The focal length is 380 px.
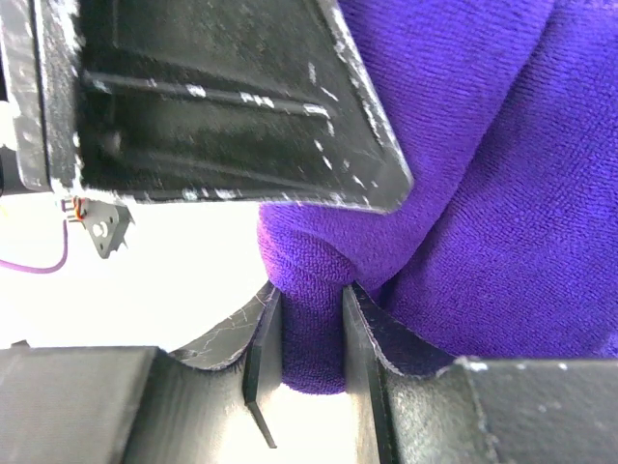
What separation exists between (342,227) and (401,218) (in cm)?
1.8

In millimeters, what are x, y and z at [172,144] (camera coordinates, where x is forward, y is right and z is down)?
(82, -31, -20)

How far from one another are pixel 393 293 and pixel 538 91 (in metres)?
0.080

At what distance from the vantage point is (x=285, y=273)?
123 millimetres

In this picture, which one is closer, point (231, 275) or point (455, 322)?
point (455, 322)

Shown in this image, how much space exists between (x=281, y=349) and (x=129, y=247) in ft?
0.868

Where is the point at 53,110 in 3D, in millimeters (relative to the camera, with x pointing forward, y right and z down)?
(60, -42, -20)

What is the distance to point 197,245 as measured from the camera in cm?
26.4

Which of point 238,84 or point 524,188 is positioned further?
point 524,188

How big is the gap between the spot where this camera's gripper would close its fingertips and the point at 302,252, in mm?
32

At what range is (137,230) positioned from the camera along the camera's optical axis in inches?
12.59

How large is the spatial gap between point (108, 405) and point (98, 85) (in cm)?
5.5

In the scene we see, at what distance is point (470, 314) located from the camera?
0.132 metres

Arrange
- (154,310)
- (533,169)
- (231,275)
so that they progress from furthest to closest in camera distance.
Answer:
(154,310) > (231,275) > (533,169)

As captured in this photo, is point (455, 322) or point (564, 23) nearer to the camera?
point (564, 23)

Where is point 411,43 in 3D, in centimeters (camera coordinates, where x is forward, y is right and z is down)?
(8.9, 2.3, -4.6)

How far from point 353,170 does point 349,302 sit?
42 mm

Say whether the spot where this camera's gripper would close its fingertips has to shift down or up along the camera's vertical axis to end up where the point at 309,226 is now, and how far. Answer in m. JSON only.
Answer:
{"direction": "up", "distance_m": 0.021}

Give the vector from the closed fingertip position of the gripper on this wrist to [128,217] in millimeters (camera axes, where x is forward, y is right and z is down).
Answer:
(174, -160, -36)

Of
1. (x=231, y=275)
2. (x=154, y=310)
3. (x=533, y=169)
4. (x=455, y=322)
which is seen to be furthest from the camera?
(x=154, y=310)

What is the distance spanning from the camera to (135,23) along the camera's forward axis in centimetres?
6.6

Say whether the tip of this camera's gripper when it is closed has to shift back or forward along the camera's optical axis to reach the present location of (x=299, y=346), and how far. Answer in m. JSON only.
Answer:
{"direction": "back", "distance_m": 0.021}

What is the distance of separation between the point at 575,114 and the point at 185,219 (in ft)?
0.766

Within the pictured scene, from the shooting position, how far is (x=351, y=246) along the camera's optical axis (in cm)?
11.9

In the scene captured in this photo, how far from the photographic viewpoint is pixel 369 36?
0.089 meters

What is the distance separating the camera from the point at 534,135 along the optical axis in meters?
0.108

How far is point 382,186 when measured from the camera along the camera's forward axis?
100 mm
